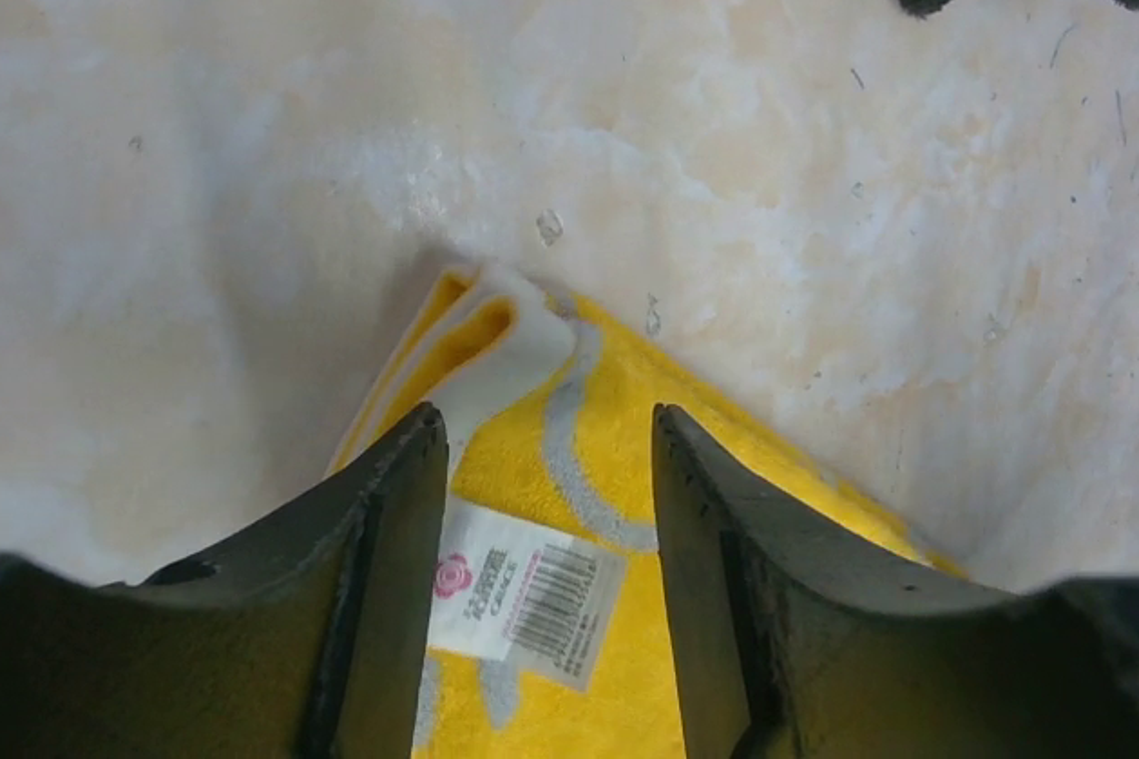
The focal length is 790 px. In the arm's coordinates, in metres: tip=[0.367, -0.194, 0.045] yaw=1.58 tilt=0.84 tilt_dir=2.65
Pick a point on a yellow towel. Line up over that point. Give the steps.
Yellow towel: pixel (542, 377)
Going straight down, the gripper lands at: (516, 409)
Error right in the picture ≈ 0.005 m
Error up in the picture ≈ 0.007 m
Picture right, in the arm's axes = (cos(yaw), sin(yaw)) = (cos(1.58), sin(1.58)) = (-0.009, 1.000)
Picture up, in the arm's axes = (-sin(yaw), cos(yaw)) = (-1.000, -0.009)
Move = error right · picture right + error up · picture up = 0.005 · (-0.009, 1.000) + 0.007 · (-1.000, -0.009) = (-0.007, 0.005) m
Goal = tip + move = (0.367, -0.194) + (-0.007, 0.005) = (0.360, -0.189) m
Length of the move = √((-0.007)² + 0.005²) = 0.009 m
Lined up before moving (within 0.02 m)? 0.009 < 0.02, so yes
